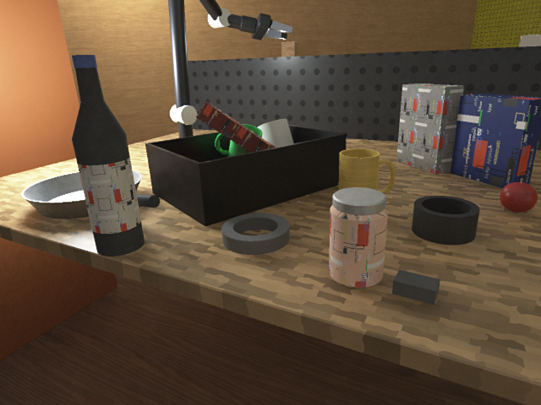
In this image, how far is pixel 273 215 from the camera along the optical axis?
2.222 feet

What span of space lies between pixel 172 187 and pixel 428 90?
2.165 feet

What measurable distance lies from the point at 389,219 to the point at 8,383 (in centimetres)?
137.4

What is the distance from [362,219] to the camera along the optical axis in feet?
1.489

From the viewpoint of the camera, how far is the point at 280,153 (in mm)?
767

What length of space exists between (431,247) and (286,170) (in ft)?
1.071

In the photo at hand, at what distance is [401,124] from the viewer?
1038mm

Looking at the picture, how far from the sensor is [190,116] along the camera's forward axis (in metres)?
1.104

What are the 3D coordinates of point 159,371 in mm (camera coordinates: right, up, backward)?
(-380, -581, -1300)

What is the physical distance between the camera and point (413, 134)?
100.1 cm

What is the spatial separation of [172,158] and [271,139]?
280 millimetres

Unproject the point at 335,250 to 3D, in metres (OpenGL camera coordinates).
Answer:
(0.084, -0.062, -0.489)

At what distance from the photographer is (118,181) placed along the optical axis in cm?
57.5

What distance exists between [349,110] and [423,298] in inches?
40.81

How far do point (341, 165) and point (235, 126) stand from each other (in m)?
0.248

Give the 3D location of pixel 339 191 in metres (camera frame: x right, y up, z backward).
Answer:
(0.091, 0.014, -0.495)

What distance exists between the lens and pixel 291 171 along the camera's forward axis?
2.617 ft

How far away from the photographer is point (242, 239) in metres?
0.592
